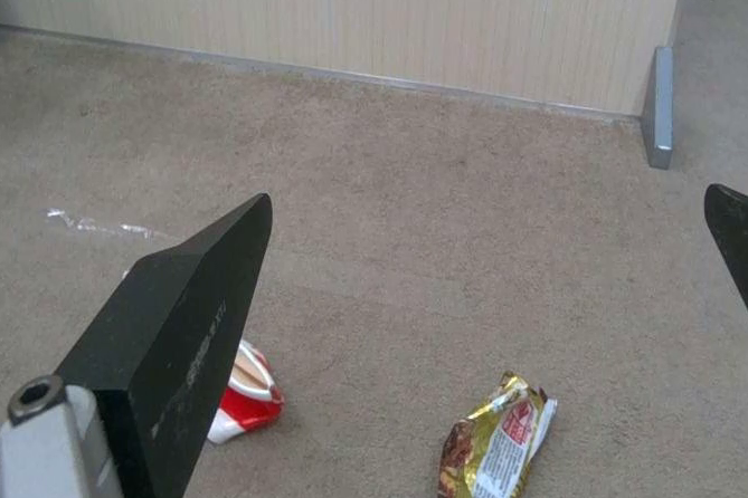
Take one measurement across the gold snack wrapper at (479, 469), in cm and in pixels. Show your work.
Physical size: about 7.3 cm
Edges: (442, 454), (521, 487)
Size in the image = sqrt((521 - 442)^2 + (487 - 454)^2) = 86 px
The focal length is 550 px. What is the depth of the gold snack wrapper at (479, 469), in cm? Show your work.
Depth = focal length * physical size / size in the image = 550 * 7.3 / 86 = 46.7 cm
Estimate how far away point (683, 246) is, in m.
0.761
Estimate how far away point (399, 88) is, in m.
1.018
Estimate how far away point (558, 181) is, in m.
0.848
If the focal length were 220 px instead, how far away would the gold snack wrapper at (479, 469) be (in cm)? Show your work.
Depth = focal length * physical size / size in the image = 220 * 7.3 / 86 = 18.7 cm
